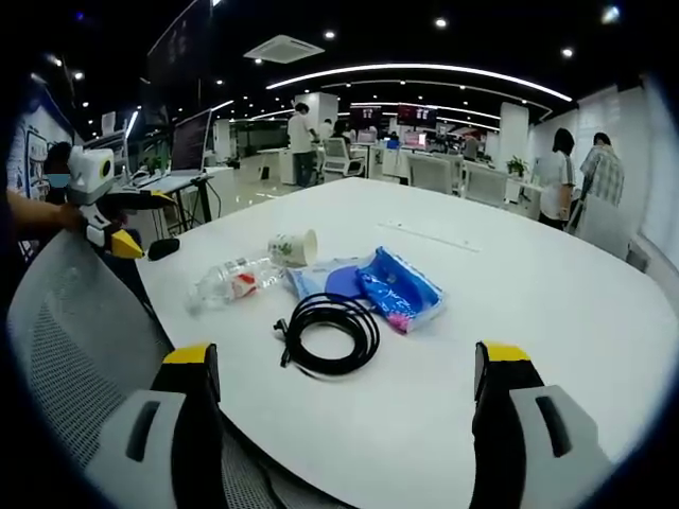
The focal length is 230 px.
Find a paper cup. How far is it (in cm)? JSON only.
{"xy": [291, 249], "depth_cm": 40.4}
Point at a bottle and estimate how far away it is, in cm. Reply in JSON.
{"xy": [234, 280], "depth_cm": 32.4}
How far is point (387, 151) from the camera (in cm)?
489.2
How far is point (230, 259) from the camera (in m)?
0.45
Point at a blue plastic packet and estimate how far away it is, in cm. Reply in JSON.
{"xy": [399, 291], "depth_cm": 33.1}
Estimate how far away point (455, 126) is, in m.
4.91
